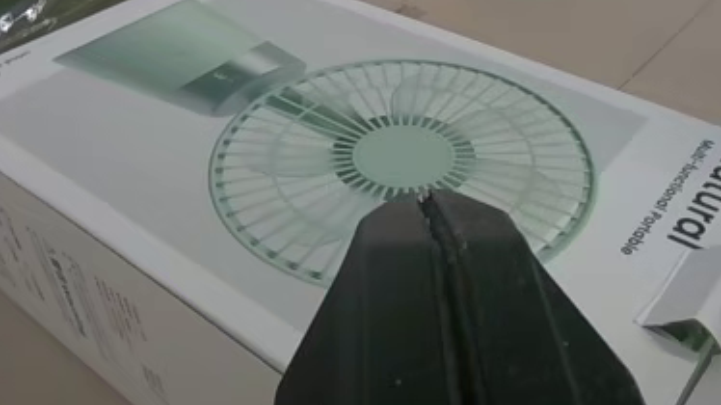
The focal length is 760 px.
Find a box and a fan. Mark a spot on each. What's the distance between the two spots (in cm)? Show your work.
Box: pixel (160, 172), depth ≈ 21.0 cm
Fan: pixel (353, 137), depth ≈ 22.5 cm
Offset in the image plane ≈ 5.4 cm
Depth offset = 22.5 - 21.0 = 1.5 cm
Distance = √(offset in the image plane² + depth offset²) = √(5.4² + 1.5²) = 5.6 cm
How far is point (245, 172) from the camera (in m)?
0.210
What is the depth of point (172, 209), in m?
0.198
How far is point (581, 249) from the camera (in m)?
0.188
